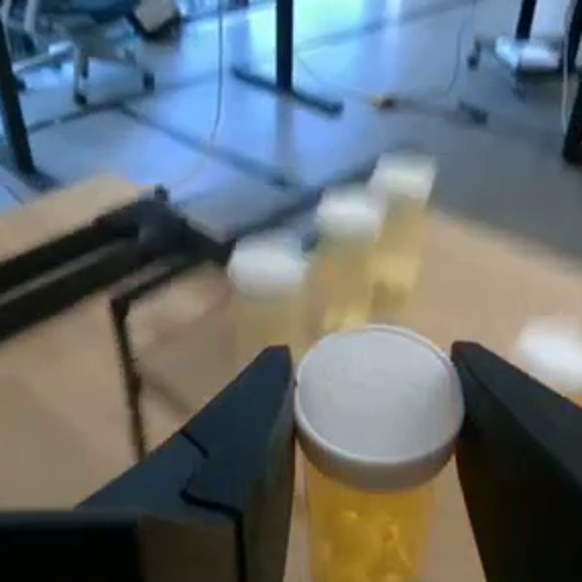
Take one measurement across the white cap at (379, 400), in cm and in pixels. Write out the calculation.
Actual size: about 2.5 cm
Edges: (379, 326), (379, 491)
Apparent size = 491 - 326 = 165 px
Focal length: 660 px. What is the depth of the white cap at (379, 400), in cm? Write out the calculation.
Distance from the camera = focal length * actual size / apparent size = 660 * 2.5 / 165 = 10.0 cm
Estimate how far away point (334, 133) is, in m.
2.916
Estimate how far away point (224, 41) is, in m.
3.821
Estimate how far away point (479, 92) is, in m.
3.383
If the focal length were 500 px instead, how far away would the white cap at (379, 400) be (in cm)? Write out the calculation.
Distance from the camera = focal length * actual size / apparent size = 500 * 2.5 / 165 = 7.6 cm
